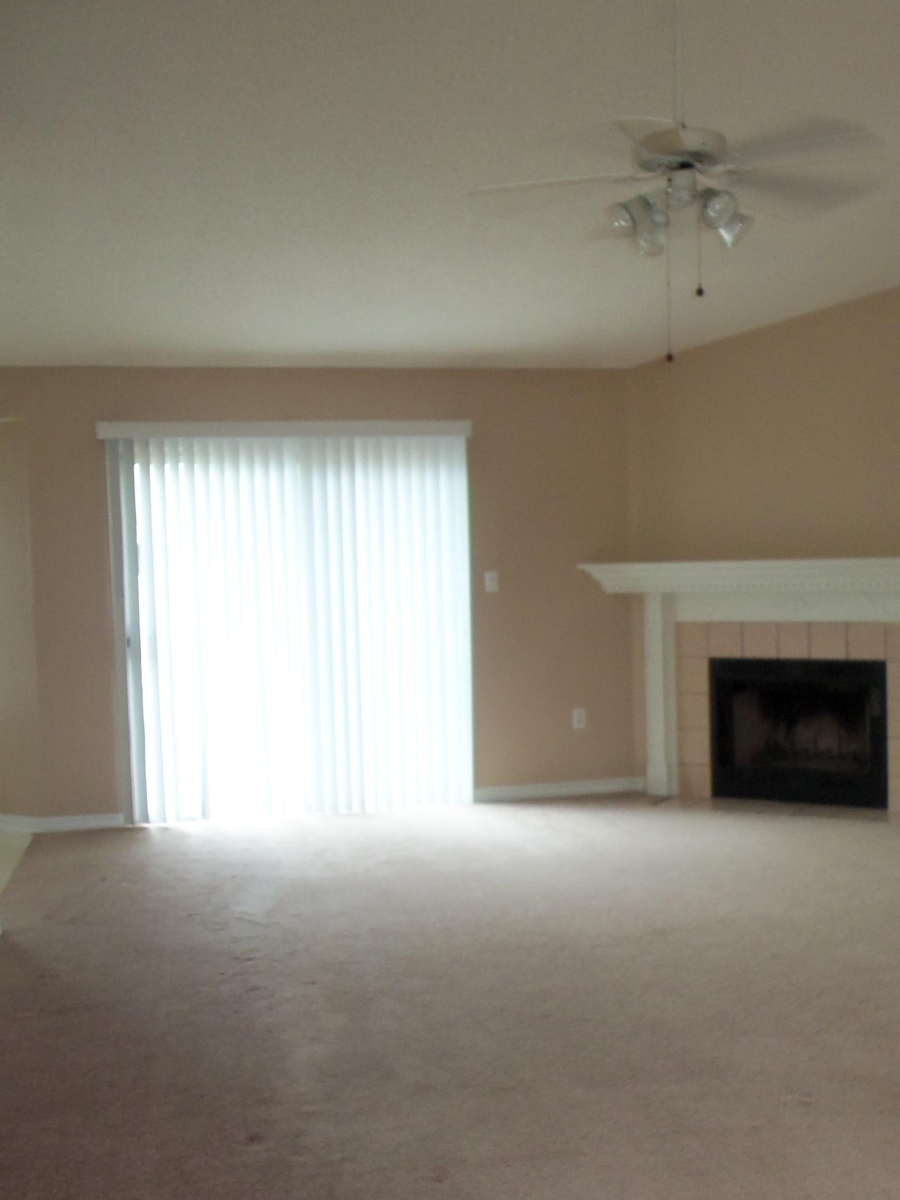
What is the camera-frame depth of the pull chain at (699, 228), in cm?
419.0
